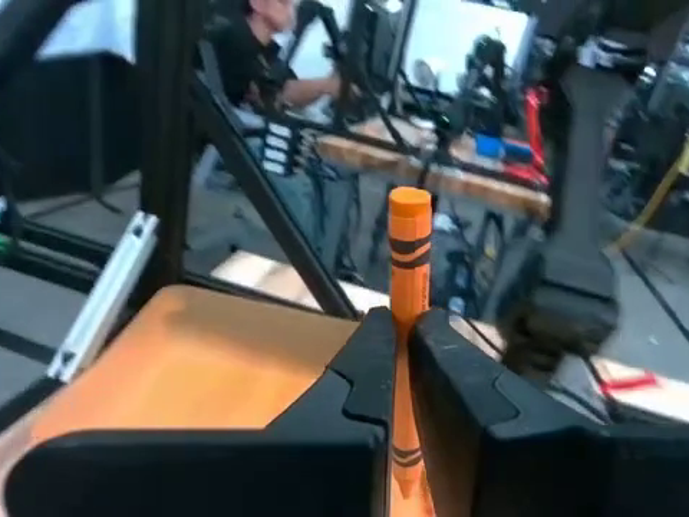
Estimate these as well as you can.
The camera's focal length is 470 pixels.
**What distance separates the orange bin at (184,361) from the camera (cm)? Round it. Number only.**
41

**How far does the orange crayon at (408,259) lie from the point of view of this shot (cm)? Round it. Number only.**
9

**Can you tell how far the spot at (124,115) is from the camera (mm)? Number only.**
2694

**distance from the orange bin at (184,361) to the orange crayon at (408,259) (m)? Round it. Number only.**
0.36

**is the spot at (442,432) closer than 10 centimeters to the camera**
Yes

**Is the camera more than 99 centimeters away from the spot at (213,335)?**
No

